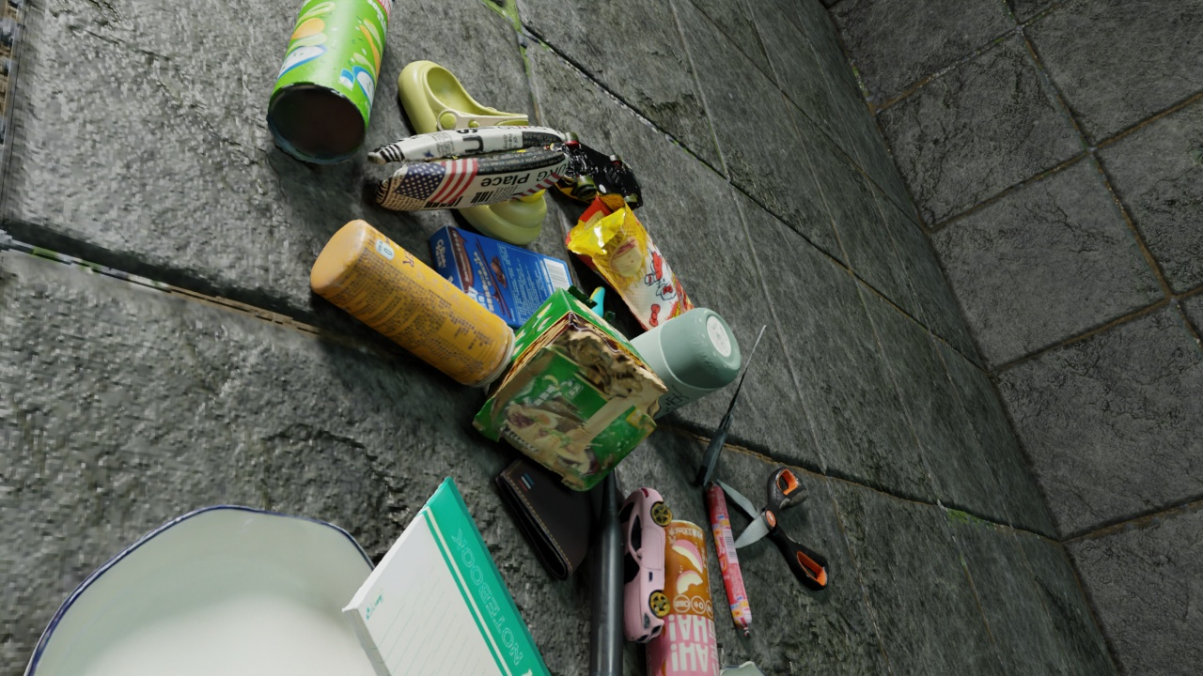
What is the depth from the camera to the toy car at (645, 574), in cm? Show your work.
Edges: (645, 487), (645, 642)
Physical size parallel to the image plane ≈ 12.5 cm
Apparent size = 642 - 487 = 155 px
Focal length ≈ 860 px
Distance from the camera = focal length · physical size / apparent size = 860 · 12.5 / 155 = 69.4 cm
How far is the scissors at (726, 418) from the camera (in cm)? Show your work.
Edges: (762, 327), (702, 489)
Physical size parallel to the image plane ≈ 17.5 cm
Apparent size = √((762 - 702)² + (489 - 327)²) = 173 px
Distance from the camera = focal length · physical size / apparent size = 860 · 17.5 / 173 = 87.0 cm
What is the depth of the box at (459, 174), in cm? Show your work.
Edges: (368, 158), (573, 136)
Physical size parallel to the image plane ≈ 16.4 cm
Apparent size = √((573 - 368)² + (158 - 136)²) = 206 px
Distance from the camera = focal length · physical size / apparent size = 860 · 16.4 / 206 = 68.5 cm
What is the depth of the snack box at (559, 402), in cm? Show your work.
Edges: (602, 318), (488, 438)
Physical size parallel to the image plane ≈ 13.1 cm
Apparent size = √((602 - 488)² + (438 - 318)²) = 166 px
Distance from the camera = focal length · physical size / apparent size = 860 · 13.1 / 166 = 67.9 cm
